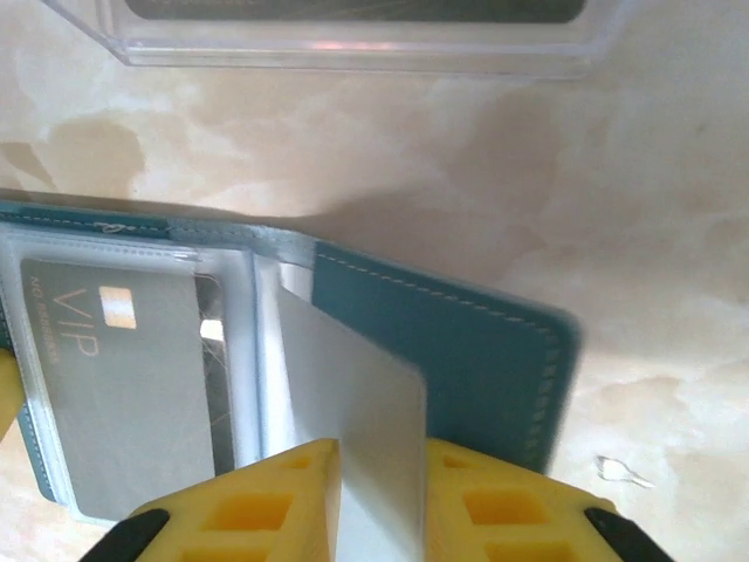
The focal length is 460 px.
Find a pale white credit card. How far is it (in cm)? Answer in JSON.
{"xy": [362, 410], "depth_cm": 8.8}
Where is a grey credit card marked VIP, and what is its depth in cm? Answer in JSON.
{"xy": [111, 375], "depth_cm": 12.3}
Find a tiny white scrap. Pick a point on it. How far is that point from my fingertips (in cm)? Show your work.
Where the fingertips would meet: at (377, 460), depth ≈ 9.3 cm
Tiny white scrap: at (619, 472), depth ≈ 12.3 cm
Ahead = object depth − fingertip depth = 12.3 − 9.3 = 3.0 cm
Right of the fingertips ≈ 6.5 cm
Down from the fingertips ≈ 1.5 cm
Distance = √(ahead² + right² + down²) = √(3.0² + 6.5² + 1.5²) = 7.3 cm
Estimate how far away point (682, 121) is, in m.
0.09
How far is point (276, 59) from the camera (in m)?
0.10
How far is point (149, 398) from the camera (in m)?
0.12
